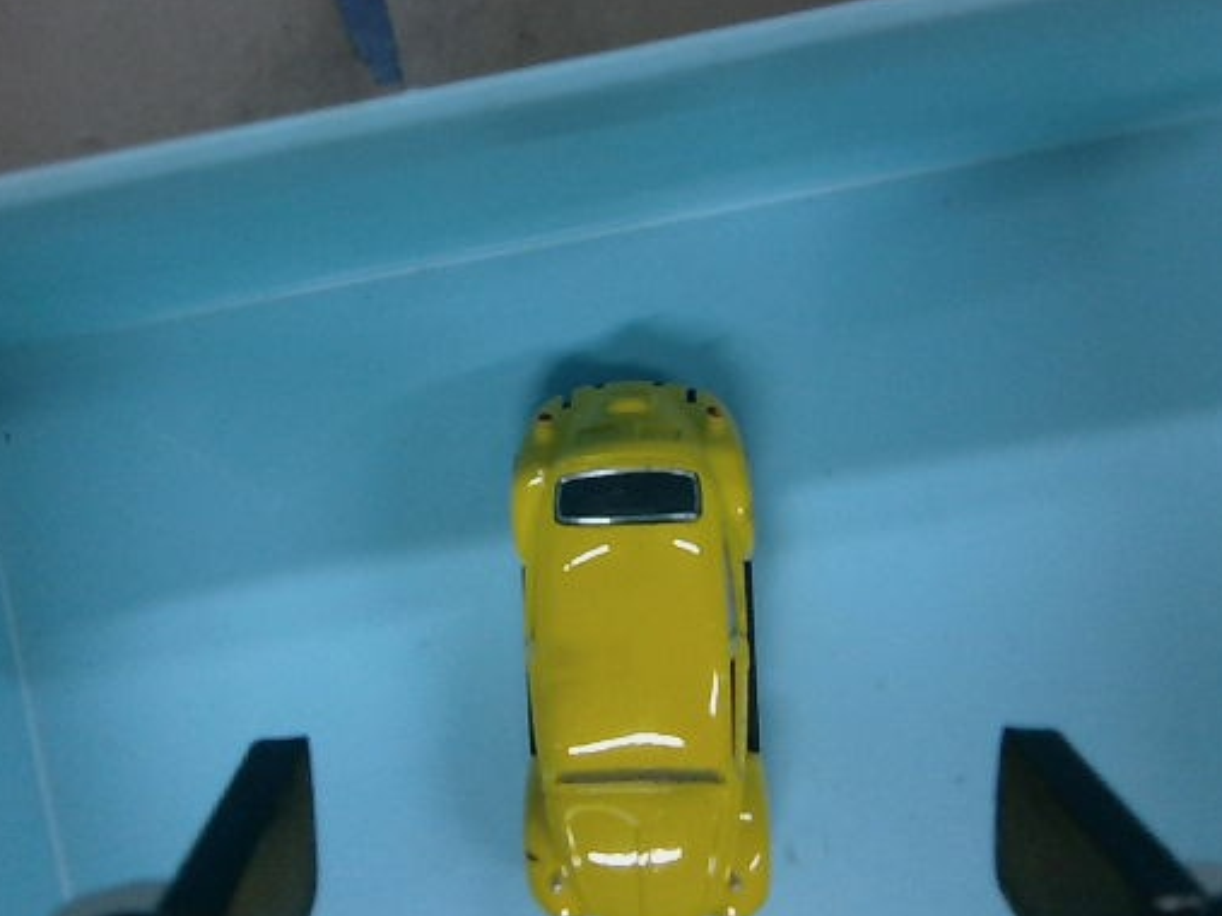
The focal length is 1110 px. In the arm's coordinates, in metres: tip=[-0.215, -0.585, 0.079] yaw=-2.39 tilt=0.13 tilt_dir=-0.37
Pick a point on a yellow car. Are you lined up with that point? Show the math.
Yellow car: at (635, 514)
Where the gripper would land: (648, 695)
Gap right in the picture ≈ -0.002 m
Gap up in the picture ≈ 0.032 m
Picture right, in the arm's axes = (cos(yaw), sin(yaw)) = (cos(-2.39), sin(-2.39)) = (-0.731, -0.683)
Picture up, in the arm's axes = (-sin(yaw), cos(yaw)) = (0.683, -0.731)
Move = gap right × picture right + gap up × picture up = -0.002 × (-0.731, -0.683) + 0.032 × (0.683, -0.731) = (0.023, -0.022) m
Goal = tip + move = (-0.215, -0.585) + (0.023, -0.022) = (-0.192, -0.607) m
Distance to move = √(0.023² + (-0.022)²) = 0.032 m
Lined up (within 0.02 m)? 0.032 ≥ 0.02, so no
